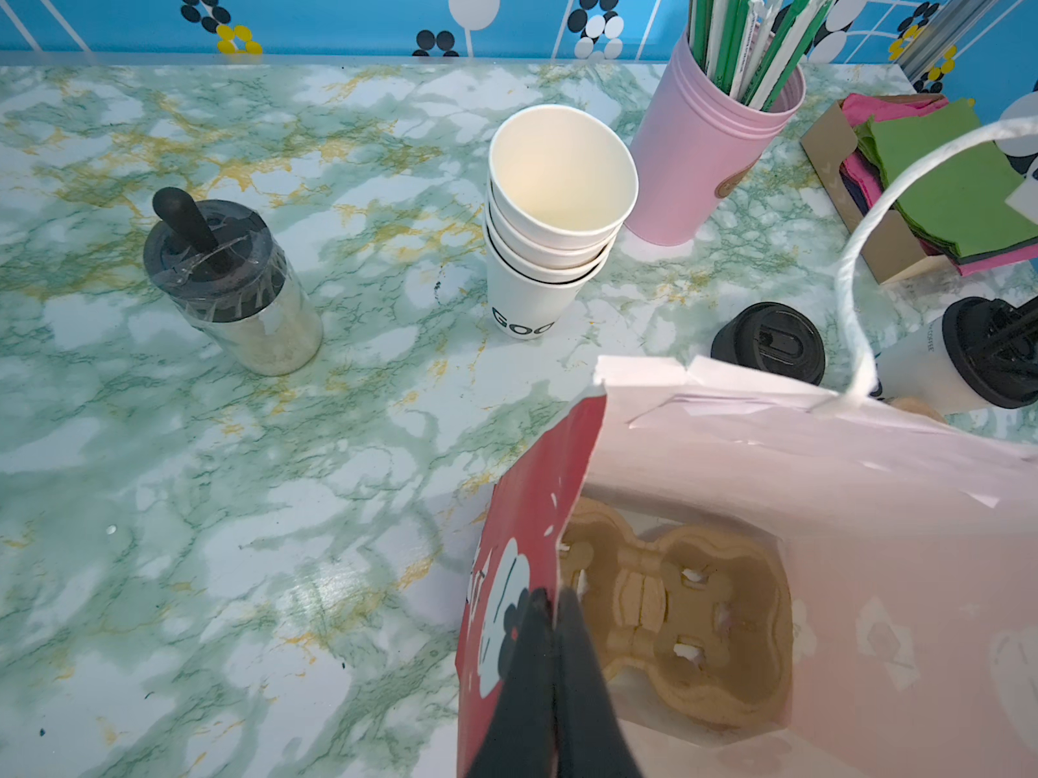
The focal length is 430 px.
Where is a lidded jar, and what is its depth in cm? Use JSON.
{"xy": [233, 289], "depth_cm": 23.8}
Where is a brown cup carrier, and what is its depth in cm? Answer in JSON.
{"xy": [676, 607], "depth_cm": 26.7}
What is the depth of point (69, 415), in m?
0.292
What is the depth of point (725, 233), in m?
0.483
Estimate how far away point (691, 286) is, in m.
0.447
